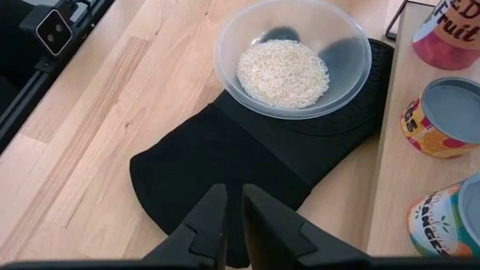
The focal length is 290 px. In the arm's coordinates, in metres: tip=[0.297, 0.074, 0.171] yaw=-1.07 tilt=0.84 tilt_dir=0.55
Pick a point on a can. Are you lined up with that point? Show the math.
Can: at (448, 121)
Going straight down, the gripper lands at: (233, 255)
Error right in the picture ~ 0.182 m
Error up in the picture ~ 0.098 m
Picture right, in the arm's axes = (cos(yaw), sin(yaw)) = (cos(-1.07), sin(-1.07)) = (0.480, -0.877)
Picture up, in the arm's axes = (-sin(yaw), cos(yaw)) = (0.877, 0.480)
Move = error right * picture right + error up * picture up = 0.182 * (0.480, -0.877) + 0.098 * (0.877, 0.480) = (0.173, -0.113) m
New position = tip + move = (0.297, 0.074) + (0.173, -0.113) = (0.470, -0.039) m
Distance to move = sqrt(0.173**2 + (-0.113)**2) = 0.207 m
Lined up (within 0.02 m)? 0.207 >= 0.02, so no
